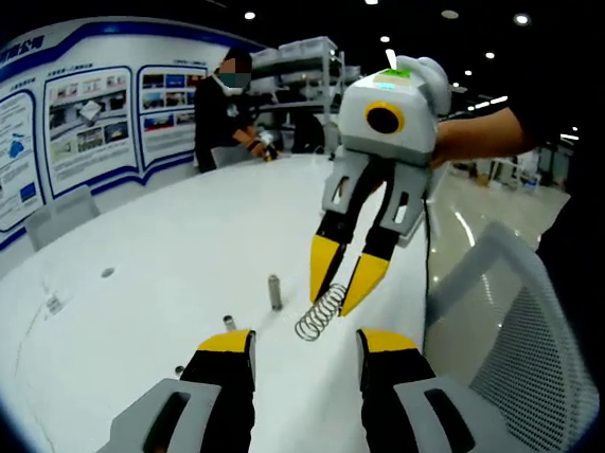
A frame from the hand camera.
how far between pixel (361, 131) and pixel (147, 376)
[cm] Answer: 35.3 centimetres
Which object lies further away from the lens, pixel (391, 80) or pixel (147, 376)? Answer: Pixel (147, 376)
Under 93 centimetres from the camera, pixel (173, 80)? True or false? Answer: False
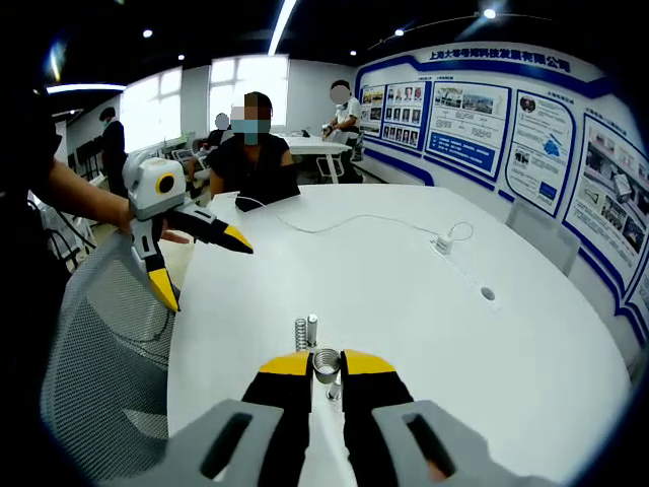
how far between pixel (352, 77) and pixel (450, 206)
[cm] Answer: 458.6 centimetres
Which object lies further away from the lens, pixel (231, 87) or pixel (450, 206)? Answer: Pixel (231, 87)
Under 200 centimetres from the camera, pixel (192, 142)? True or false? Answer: False
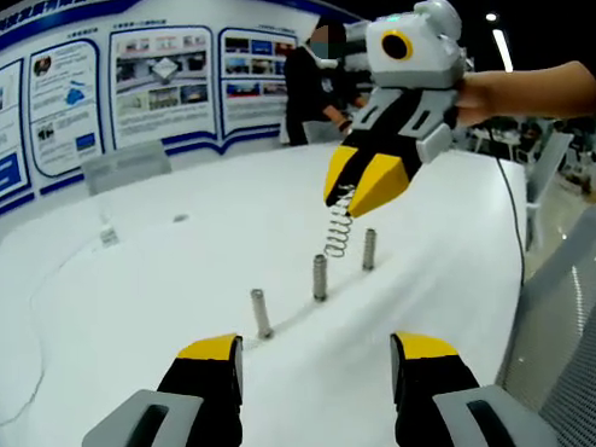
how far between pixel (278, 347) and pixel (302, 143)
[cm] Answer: 147.8 centimetres
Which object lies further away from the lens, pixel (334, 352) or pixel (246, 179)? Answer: Pixel (246, 179)
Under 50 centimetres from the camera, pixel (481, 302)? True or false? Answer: True
